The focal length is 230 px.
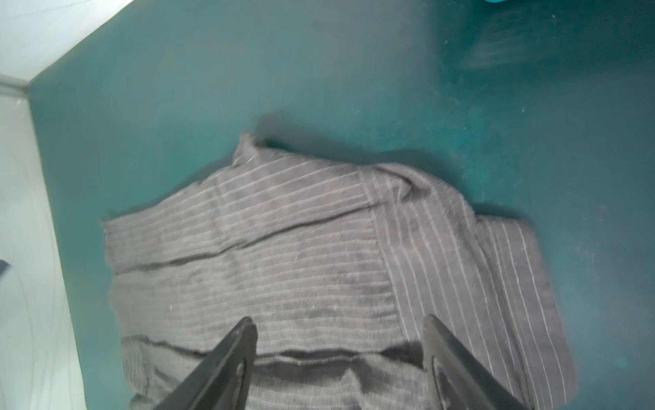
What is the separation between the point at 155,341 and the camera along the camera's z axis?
403mm

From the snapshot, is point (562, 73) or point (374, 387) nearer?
point (562, 73)

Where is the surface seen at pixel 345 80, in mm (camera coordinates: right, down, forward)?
(16, -121, 251)

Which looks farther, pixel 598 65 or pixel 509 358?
pixel 509 358

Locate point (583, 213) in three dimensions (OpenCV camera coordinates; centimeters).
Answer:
(20.7, 1.1, 18.8)

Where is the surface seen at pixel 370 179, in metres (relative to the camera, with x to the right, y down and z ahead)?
(0.039, -0.019, 0.224)

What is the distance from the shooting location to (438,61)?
0.217 m

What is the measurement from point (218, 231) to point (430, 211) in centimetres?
25.7

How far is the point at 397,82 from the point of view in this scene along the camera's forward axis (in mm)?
231

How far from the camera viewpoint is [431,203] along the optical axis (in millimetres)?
204

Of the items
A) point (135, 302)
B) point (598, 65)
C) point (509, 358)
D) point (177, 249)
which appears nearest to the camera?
point (598, 65)

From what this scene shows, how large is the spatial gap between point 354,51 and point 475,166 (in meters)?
0.165

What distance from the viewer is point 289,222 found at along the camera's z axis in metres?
0.263

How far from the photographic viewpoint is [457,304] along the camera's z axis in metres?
0.220

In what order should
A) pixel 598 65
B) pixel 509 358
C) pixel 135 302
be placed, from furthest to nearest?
1. pixel 135 302
2. pixel 509 358
3. pixel 598 65

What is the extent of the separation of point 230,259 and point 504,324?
1.004 feet

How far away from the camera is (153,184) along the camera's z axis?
0.381 meters

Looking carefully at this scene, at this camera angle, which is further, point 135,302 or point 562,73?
point 135,302

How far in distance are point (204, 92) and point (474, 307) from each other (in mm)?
412

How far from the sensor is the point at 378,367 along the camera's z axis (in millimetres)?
243

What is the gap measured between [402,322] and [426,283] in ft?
0.156

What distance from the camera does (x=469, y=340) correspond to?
21.6cm

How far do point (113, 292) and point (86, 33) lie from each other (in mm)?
460
